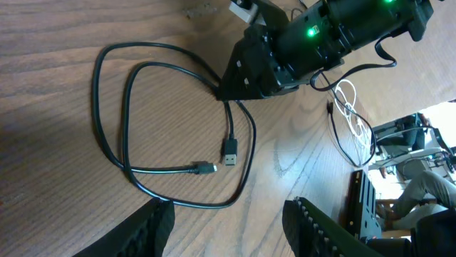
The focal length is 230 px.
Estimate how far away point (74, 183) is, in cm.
16.6
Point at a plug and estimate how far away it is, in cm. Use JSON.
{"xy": [230, 145], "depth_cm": 27.6}
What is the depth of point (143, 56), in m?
0.248
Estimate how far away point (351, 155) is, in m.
0.549
